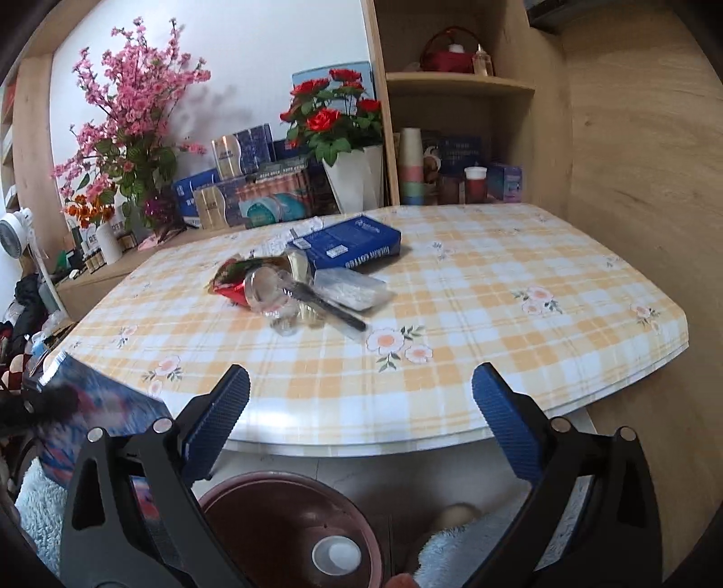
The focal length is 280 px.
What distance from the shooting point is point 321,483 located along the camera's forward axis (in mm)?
290

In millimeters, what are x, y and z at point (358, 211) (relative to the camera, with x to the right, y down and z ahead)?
(-10, -215, 737)

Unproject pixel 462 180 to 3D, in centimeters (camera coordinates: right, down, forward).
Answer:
(29.3, -32.0, 73.0)

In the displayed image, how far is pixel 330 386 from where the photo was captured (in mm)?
239

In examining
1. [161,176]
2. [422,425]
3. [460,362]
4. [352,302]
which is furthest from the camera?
[161,176]

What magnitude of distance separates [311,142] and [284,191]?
15.0 centimetres

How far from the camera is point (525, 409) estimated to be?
0.243 feet

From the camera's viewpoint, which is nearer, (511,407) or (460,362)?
(511,407)

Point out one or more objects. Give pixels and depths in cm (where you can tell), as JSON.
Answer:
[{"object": "blue box", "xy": [348, 242], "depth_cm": 41.9}, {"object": "white vase", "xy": [357, 181], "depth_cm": 68.6}, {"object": "checked tablecloth", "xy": [497, 317], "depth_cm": 28.9}, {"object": "red wrapper", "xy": [231, 285], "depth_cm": 33.4}, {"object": "black utensil", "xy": [335, 312], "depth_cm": 30.5}, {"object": "pale cup", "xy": [337, 555]}]

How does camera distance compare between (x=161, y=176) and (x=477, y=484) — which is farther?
(x=161, y=176)

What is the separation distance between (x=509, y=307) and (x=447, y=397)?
0.151 metres

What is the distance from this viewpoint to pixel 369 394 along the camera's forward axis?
0.744 ft

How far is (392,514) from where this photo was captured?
474mm

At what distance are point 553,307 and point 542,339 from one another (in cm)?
6.7

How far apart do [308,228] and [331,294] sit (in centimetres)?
23.2

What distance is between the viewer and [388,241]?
1.355 feet

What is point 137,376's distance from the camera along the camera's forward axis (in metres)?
0.259

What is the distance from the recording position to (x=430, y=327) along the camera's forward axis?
0.292 metres
